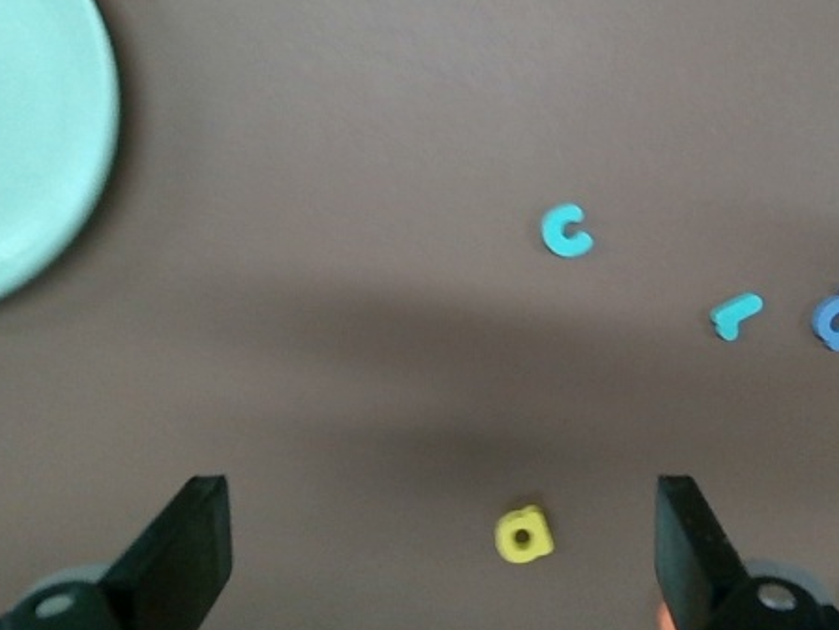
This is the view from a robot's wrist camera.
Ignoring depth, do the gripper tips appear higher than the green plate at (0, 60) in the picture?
No.

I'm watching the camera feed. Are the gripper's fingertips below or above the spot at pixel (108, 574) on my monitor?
In the image, the gripper's fingertips are above the spot at pixel (108, 574).

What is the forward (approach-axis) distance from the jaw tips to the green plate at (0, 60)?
For the fingertips to be even with the green plate, the arm must advance 16.9 cm.

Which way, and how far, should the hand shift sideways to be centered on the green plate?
Lining my fingers up with the green plate takes a sideways move of 21.0 cm to the left.

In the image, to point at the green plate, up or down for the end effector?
To aim directly at the green plate, the end effector must shift, in its own camera frame, up.

